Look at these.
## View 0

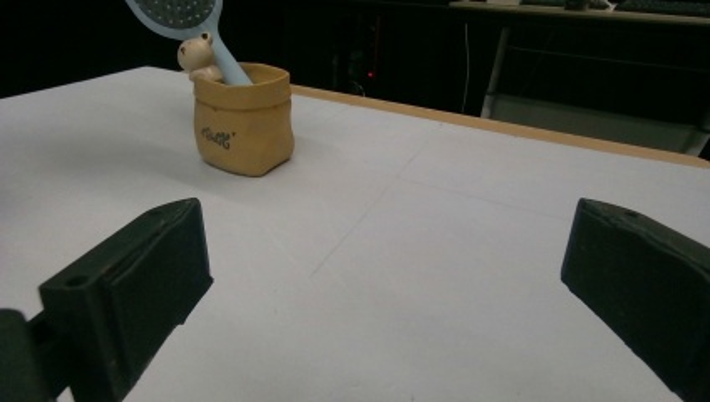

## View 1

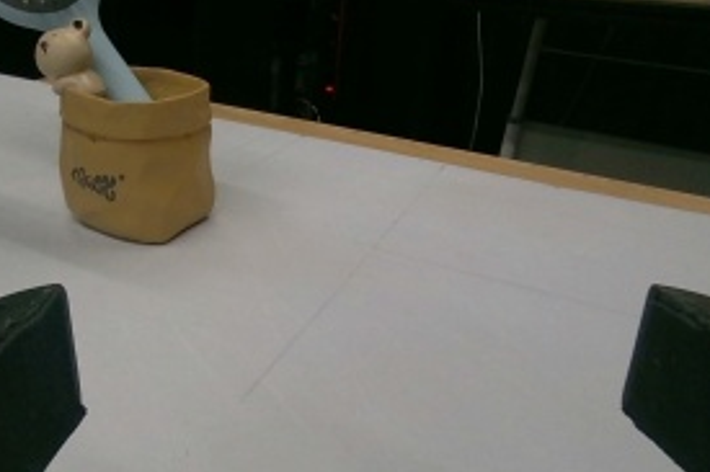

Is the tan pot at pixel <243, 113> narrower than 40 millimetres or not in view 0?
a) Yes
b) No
b) No

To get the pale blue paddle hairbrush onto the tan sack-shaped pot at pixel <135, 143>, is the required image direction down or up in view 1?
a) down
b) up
a) down

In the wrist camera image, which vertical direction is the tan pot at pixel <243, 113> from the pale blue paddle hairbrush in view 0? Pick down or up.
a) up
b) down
b) down

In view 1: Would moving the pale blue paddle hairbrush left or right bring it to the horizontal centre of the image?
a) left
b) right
b) right

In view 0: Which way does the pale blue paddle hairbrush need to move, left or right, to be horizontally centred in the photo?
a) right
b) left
a) right

